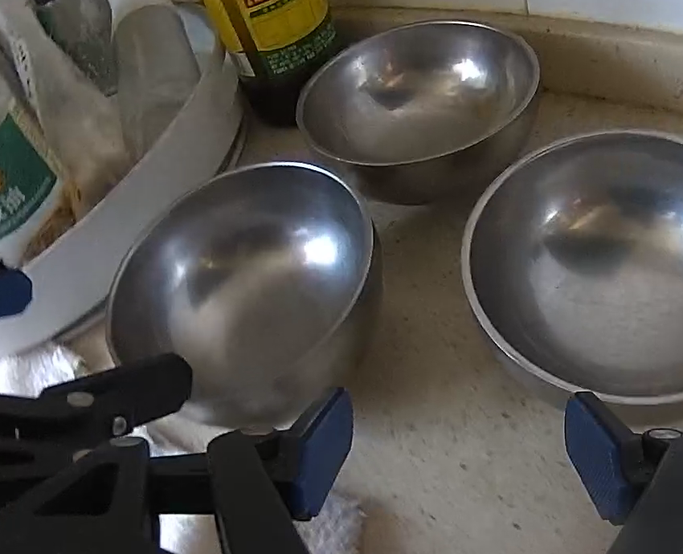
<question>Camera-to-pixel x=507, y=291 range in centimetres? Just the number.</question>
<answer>19.9</answer>
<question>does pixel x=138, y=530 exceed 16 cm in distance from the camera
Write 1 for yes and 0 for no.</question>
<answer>0</answer>
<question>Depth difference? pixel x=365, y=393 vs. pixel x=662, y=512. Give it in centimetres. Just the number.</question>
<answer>16.9</answer>
